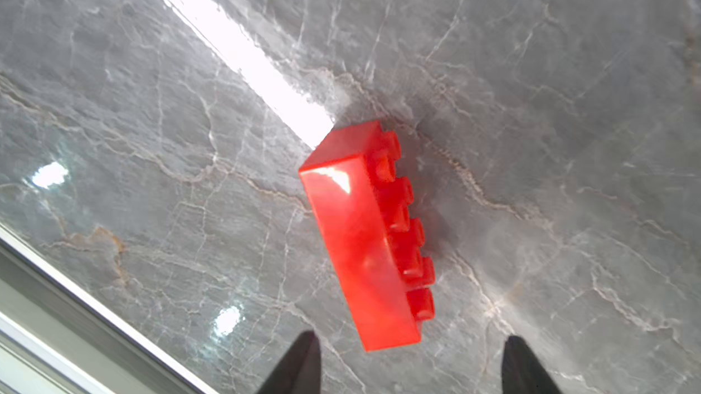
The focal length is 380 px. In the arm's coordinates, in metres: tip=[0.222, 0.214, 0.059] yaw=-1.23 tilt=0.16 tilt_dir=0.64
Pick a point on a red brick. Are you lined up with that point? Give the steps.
Red brick: pixel (363, 236)
Spot straight below the gripper: (413, 302)
Offset right in the image: about -0.014 m
Offset up in the image: about 0.022 m
Image right, in the arm's axes = (cos(yaw), sin(yaw)) = (cos(-1.23), sin(-1.23)) = (0.334, -0.942)
Image up, in the arm's axes = (-sin(yaw), cos(yaw)) = (0.942, 0.334)
Move = offset right * image right + offset up * image up = -0.014 * (0.334, -0.942) + 0.022 * (0.942, 0.334) = (0.016, 0.021) m
New position = tip + move = (0.222, 0.214) + (0.016, 0.021) = (0.238, 0.235) m
Length of the move = sqrt(0.016^2 + 0.021^2) = 0.026 m
Lined up (within 0.02 m)? 0.026 >= 0.02, so no
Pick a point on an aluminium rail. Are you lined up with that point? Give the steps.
Aluminium rail: pixel (8, 281)
Spot straight below the gripper: (413, 302)
Offset right in the image: about -0.184 m
Offset up in the image: about -0.030 m, ignoring height (the point only appears above the landing spot because of the viewpoint)
Image right, in the arm's axes = (cos(yaw), sin(yaw)) = (cos(-1.23), sin(-1.23)) = (0.334, -0.942)
Image up, in the arm's axes = (-sin(yaw), cos(yaw)) = (0.942, 0.334)
Move = offset right * image right + offset up * image up = -0.184 * (0.334, -0.942) + (-0.030) * (0.942, 0.334) = (-0.090, 0.163) m
New position = tip + move = (0.222, 0.214) + (-0.090, 0.163) = (0.132, 0.377) m
Length of the move = sqrt((-0.090)^2 + 0.163^2) = 0.186 m
Lined up (within 0.02 m)? 0.186 >= 0.02, so no
